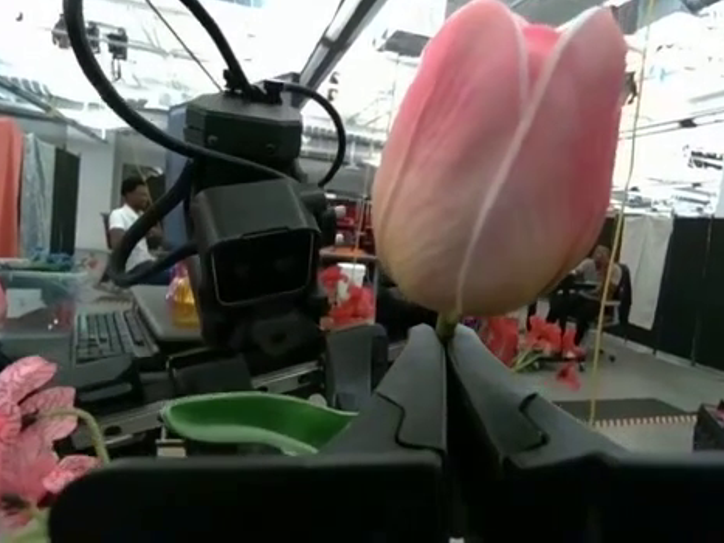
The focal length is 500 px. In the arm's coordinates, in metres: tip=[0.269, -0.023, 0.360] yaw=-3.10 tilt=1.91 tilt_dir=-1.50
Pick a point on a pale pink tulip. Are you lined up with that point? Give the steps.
Pale pink tulip: pixel (490, 188)
Where the gripper would land if it went straight down: (442, 352)
Offset right in the image ≈ 0.005 m
Offset up in the image ≈ -0.010 m, ignoring height (the point only appears above the landing spot because of the viewpoint)
Image right, in the arm's axes = (cos(yaw), sin(yaw)) = (cos(-3.10), sin(-3.10)) = (-0.999, -0.042)
Image up, in the arm's axes = (-sin(yaw), cos(yaw)) = (0.042, -0.999)
Move = offset right * image right + offset up * image up = 0.005 * (-0.999, -0.042) + (-0.010) * (0.042, -0.999) = (-0.005, 0.010) m
New position = tip + move = (0.269, -0.023) + (-0.005, 0.010) = (0.264, -0.013) m
Distance to move = sqrt((-0.005)^2 + 0.010^2) = 0.011 m
Lined up (within 0.02 m)? 0.011 < 0.02, so yes
